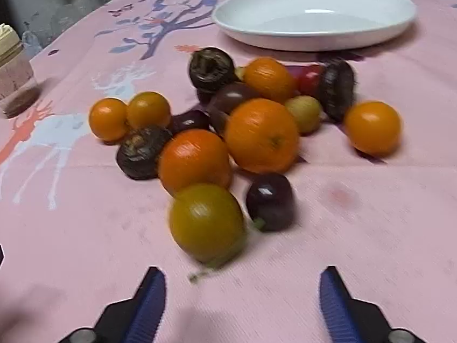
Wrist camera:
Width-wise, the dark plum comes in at 25 mm.
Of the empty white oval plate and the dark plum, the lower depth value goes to the dark plum.
